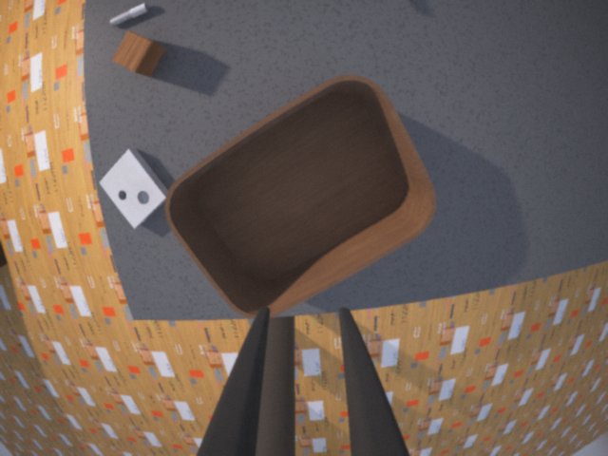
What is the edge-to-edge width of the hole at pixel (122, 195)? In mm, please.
11 mm
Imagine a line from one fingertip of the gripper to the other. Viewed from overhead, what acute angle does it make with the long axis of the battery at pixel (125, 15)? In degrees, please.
12 degrees
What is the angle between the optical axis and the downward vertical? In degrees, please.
18 degrees
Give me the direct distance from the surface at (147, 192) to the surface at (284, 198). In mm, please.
142 mm
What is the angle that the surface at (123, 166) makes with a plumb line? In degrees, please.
90 degrees
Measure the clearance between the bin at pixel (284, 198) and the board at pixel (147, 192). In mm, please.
24 mm
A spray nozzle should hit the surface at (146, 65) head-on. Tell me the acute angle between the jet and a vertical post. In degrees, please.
90 degrees
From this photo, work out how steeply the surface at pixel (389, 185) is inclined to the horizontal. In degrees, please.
0 degrees
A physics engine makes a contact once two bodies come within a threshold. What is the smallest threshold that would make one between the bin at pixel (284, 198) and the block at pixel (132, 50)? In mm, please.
114 mm
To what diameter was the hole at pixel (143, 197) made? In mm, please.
15 mm
